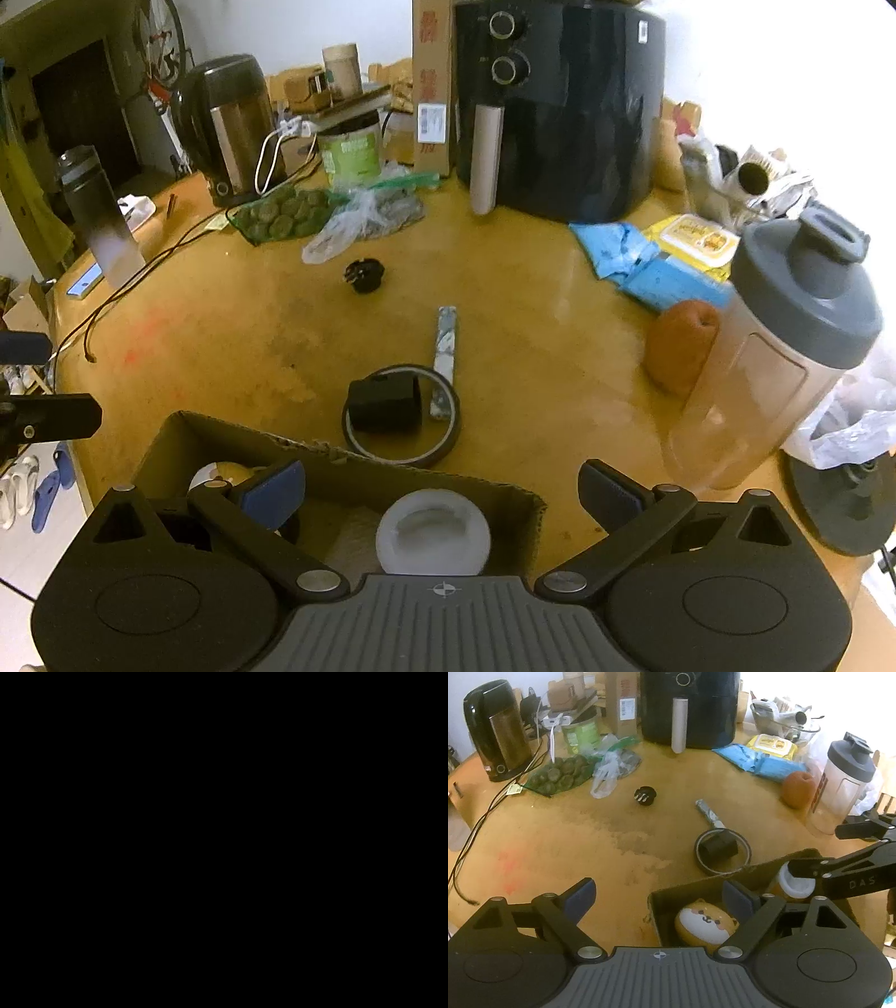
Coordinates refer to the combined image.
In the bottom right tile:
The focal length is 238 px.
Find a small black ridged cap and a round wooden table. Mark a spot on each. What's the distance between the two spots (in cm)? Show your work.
Small black ridged cap: at (645, 797), depth ~ 43.1 cm
Round wooden table: at (550, 838), depth ~ 39.5 cm
Difference in the image plane ~ 18.5 cm
Depth difference = 43.1 - 39.5 = 3.6 cm
Straight-line distance = sqrt(difference in the image plane**2 + depth difference**2) = sqrt(18.5**2 + 3.6**2) = 18.8 cm
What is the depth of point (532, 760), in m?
0.589
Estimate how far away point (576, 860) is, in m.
0.362
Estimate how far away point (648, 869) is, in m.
0.350
